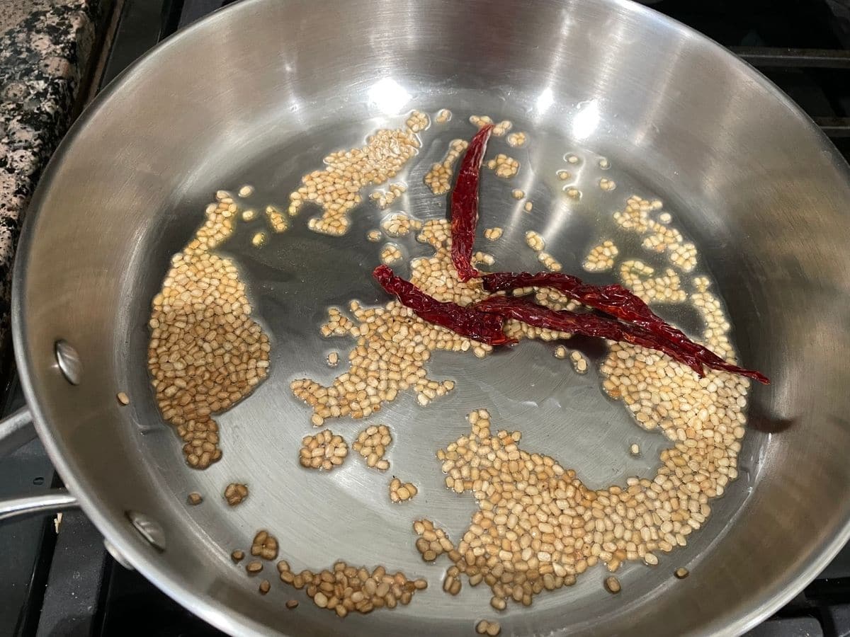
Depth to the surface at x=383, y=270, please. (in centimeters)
30.4
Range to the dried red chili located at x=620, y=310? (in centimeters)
29.8
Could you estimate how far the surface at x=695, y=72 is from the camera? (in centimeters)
32.1
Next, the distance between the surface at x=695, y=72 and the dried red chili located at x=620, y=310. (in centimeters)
9.3
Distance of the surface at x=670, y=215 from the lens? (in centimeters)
33.4
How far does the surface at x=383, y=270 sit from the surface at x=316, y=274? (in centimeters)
2.4
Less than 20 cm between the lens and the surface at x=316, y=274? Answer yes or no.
no
